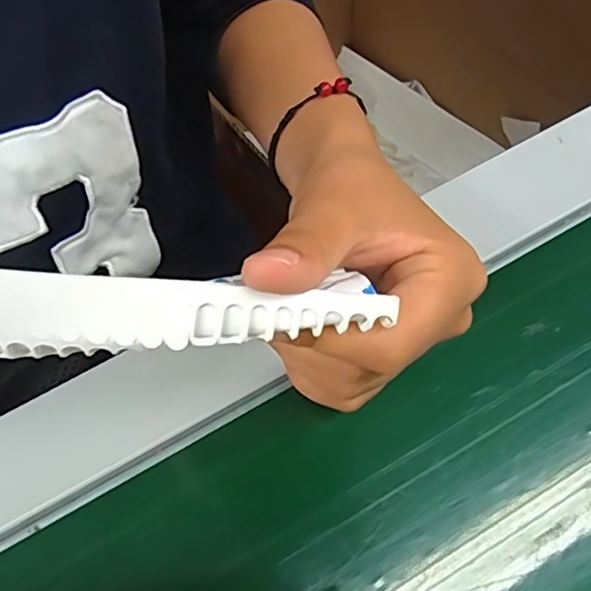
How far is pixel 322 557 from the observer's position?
8.44 inches

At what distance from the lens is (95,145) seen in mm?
241

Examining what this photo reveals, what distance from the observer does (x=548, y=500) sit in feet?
0.702

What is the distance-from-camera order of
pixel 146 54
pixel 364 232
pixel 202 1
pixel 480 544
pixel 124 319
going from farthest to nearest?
pixel 202 1, pixel 146 54, pixel 480 544, pixel 364 232, pixel 124 319

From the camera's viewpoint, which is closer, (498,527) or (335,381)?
(335,381)

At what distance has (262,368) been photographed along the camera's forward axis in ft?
0.771

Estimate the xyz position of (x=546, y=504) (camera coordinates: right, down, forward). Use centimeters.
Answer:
(9.0, 7.4, 21.3)

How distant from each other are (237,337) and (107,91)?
0.461 ft

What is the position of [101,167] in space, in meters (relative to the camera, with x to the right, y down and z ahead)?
(-0.081, -0.054, 0.250)

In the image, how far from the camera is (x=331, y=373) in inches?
6.96

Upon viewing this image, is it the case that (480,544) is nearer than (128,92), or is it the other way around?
(480,544)

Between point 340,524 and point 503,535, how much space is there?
57mm

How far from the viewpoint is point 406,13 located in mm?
905

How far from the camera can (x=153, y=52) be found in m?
0.247

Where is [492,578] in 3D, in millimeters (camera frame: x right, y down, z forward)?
(67, 95, 207)

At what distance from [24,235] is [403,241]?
6.13 inches

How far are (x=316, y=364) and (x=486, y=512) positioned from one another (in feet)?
0.301

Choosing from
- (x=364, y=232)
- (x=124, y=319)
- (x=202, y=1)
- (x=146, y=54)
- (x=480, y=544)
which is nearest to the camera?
(x=124, y=319)

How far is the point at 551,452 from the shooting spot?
0.220m

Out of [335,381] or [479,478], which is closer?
[335,381]

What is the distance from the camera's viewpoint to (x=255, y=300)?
145 millimetres

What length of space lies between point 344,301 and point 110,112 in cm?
15.1

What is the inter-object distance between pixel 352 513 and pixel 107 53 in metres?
0.197
